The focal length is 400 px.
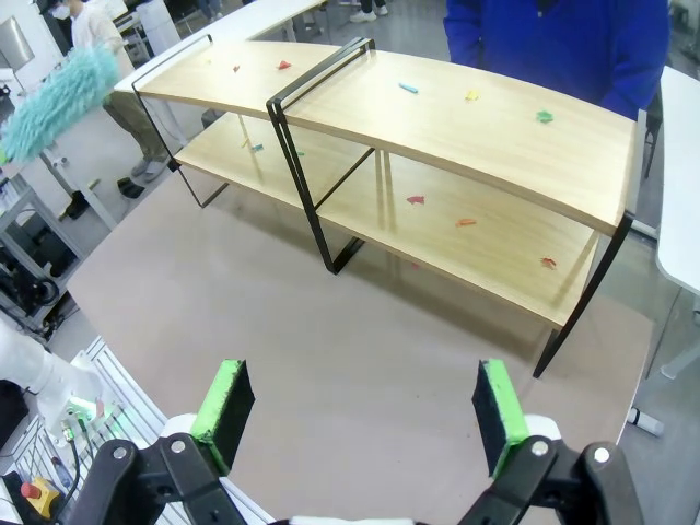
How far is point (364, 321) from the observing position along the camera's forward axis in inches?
26.13

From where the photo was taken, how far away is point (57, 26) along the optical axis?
120.75 inches

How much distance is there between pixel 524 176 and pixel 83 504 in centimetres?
38.3

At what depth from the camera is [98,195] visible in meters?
2.220

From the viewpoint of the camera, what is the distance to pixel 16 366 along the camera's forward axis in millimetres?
572

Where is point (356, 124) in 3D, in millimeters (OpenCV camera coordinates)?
(6, -163, 420)

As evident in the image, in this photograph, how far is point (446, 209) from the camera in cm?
56.7

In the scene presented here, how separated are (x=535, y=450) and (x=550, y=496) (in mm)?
16

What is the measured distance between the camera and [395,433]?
1.791 ft

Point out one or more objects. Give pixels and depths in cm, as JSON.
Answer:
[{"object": "shelves", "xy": [481, 121], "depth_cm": 39.3}, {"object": "duster", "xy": [60, 98], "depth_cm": 46.3}]

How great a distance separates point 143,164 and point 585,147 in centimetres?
241.7

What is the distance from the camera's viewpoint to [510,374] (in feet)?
1.850

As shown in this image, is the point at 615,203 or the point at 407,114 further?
the point at 407,114

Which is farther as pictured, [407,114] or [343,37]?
[343,37]

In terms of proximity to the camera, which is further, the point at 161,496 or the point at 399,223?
the point at 399,223

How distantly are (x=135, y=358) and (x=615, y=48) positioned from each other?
1.060 metres

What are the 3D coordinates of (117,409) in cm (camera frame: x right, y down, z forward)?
(-54.0, 32.3, 76.4)

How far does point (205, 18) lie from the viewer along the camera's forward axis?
367.1cm
